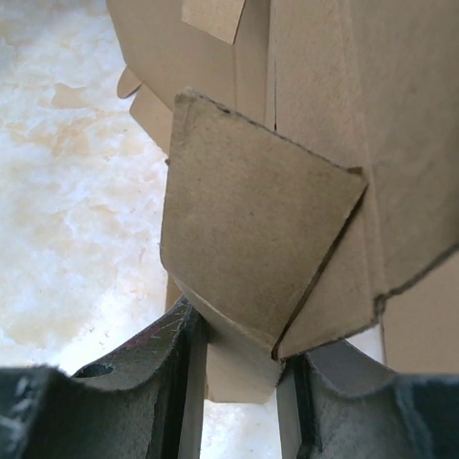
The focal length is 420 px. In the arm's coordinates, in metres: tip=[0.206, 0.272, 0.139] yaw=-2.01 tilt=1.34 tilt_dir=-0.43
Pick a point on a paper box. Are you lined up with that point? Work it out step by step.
Paper box: at (259, 229)
Going straight down, the gripper lands at: (242, 289)
Gap right in the picture ≈ 0.009 m
Gap up in the picture ≈ -0.017 m, after correcting for the viewing angle (in raw pixels, the point is above the landing spot)
Picture right, in the arm's axes = (cos(yaw), sin(yaw)) = (cos(-2.01), sin(-2.01)) = (-0.425, -0.905)
Picture up, in the arm's axes = (-sin(yaw), cos(yaw)) = (0.905, -0.425)
Move = gap right × picture right + gap up × picture up = 0.009 × (-0.425, -0.905) + (-0.017) × (0.905, -0.425) = (-0.019, -0.001) m
New position = tip + move = (0.206, 0.272) + (-0.019, -0.001) = (0.187, 0.271) m
Distance to move = √((-0.019)² + (-0.001)²) = 0.019 m
Lined up (within 0.02 m)? 0.019 < 0.02, so yes
